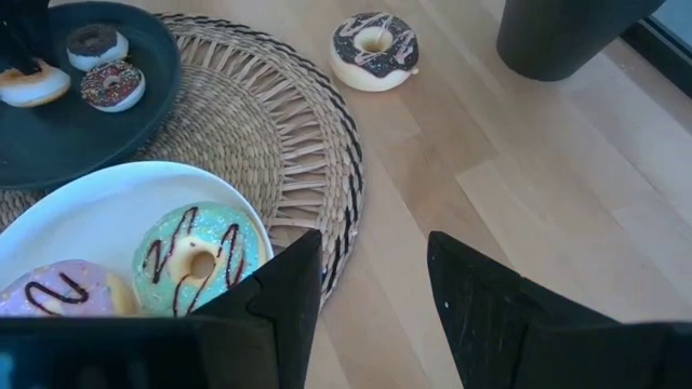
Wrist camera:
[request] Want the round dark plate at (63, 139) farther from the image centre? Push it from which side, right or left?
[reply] right
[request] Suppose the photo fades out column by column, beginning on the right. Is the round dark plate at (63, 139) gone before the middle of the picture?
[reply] no
